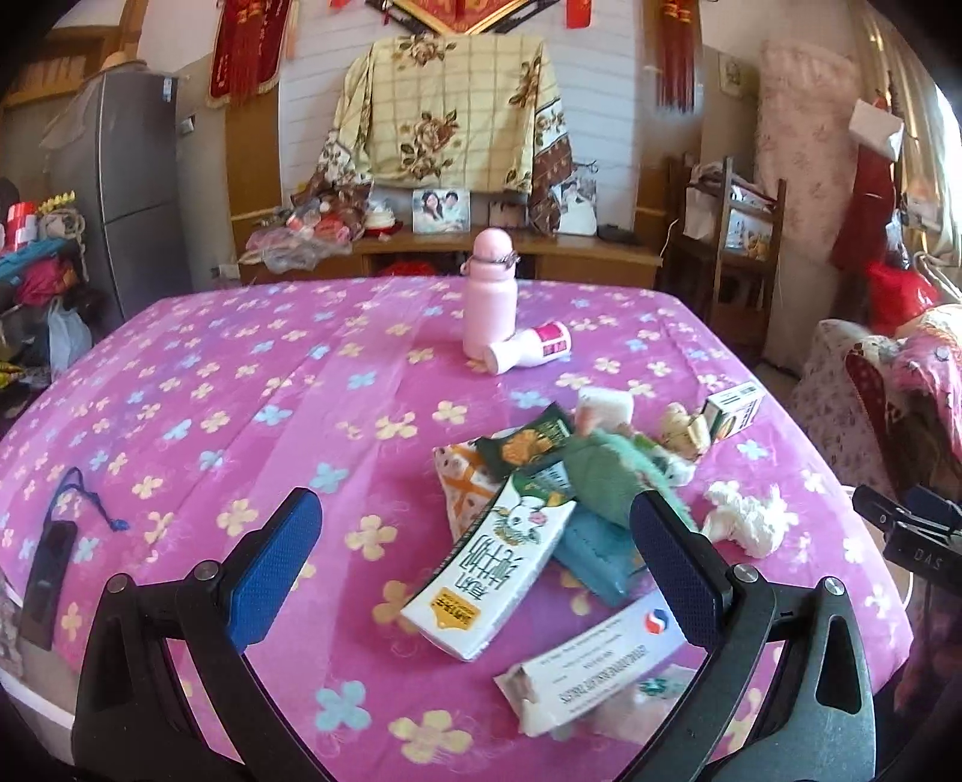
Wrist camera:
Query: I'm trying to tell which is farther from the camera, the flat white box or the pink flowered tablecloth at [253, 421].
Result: pink flowered tablecloth
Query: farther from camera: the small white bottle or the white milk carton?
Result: small white bottle
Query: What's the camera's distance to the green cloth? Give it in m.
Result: 0.225
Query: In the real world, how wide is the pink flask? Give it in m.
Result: 0.064
